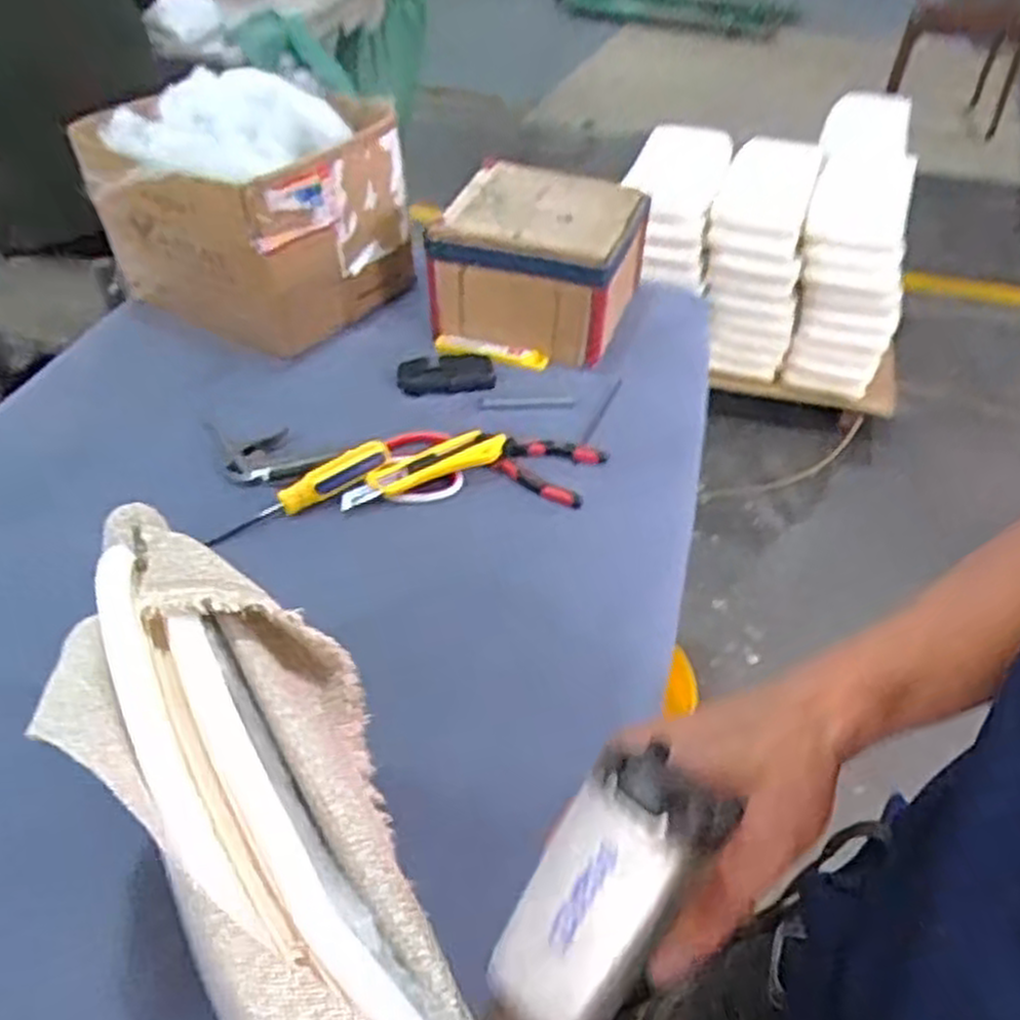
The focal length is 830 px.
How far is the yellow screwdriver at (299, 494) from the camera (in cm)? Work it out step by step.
Edges: (209, 547), (388, 446)
Physical span across the view ≈ 19.6 cm
Span in pixels = √((388 - 209)² + (547 - 446)²) = 206 px
Distance = focal length · physical span / span in pixels = 830 · 19.6 / 206 = 79.0 cm
